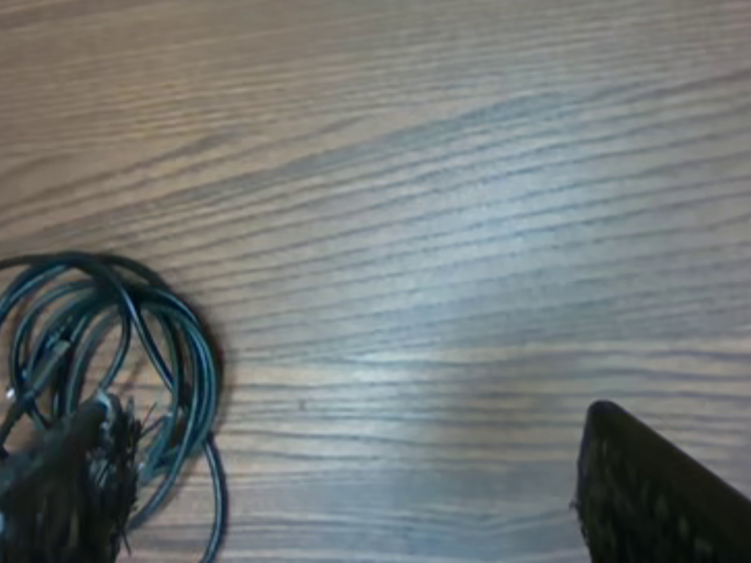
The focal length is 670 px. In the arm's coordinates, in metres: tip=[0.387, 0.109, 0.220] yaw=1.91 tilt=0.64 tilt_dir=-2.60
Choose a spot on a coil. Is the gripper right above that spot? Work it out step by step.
Coil: pixel (67, 334)
Going straight down, the gripper lands at: (440, 354)
Error right in the image ≈ -0.192 m
Error up in the image ≈ 0.007 m
Image right, in the arm's axes = (cos(yaw), sin(yaw)) = (cos(1.91), sin(1.91)) = (-0.333, 0.943)
Image up, in the arm's axes = (-sin(yaw), cos(yaw)) = (-0.943, -0.333)
Move = error right × image right + error up × image up = -0.192 × (-0.333, 0.943) + 0.007 × (-0.943, -0.333) = (0.057, -0.183) m
Target = tip + move = (0.387, 0.109) + (0.057, -0.183) = (0.444, -0.074) m
Distance to move = √(0.057² + (-0.183)²) = 0.192 m
Lined up (within 0.02 m)? 0.192 ≥ 0.02, so no
